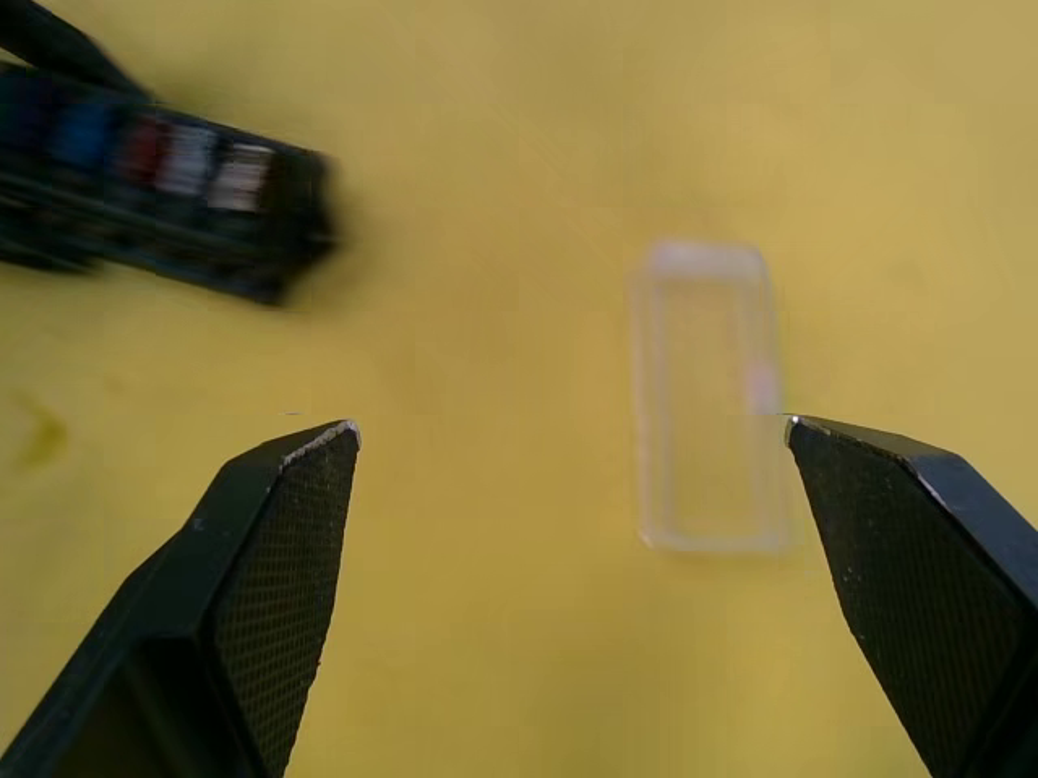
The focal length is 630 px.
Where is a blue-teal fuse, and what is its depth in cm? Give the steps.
Pixel: (81, 138)
Edge pixels: (59, 124), (111, 141)
Span in the image = √((111 − 59)² + (141 − 124)²) = 55 px
Physical span ≈ 1.6 cm
Depth = focal length × physical span ÷ span in the image = 630 × 1.6 ÷ 55 = 18.3 cm
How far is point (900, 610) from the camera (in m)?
0.07
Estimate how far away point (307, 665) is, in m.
0.08
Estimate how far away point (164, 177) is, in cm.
17.1
